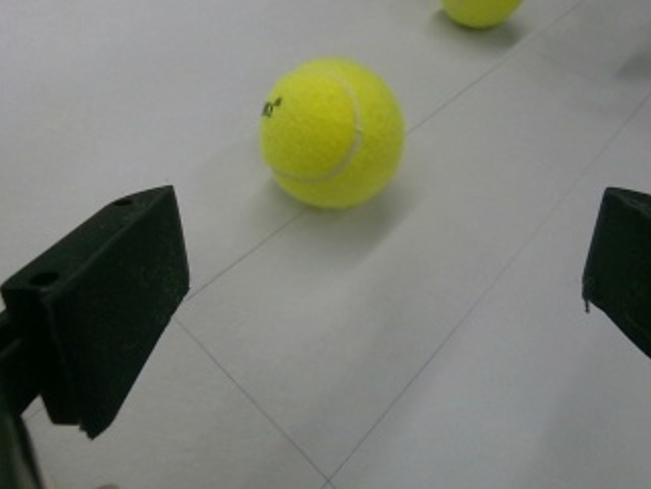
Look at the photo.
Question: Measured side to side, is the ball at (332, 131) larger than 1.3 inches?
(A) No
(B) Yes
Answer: (B) Yes

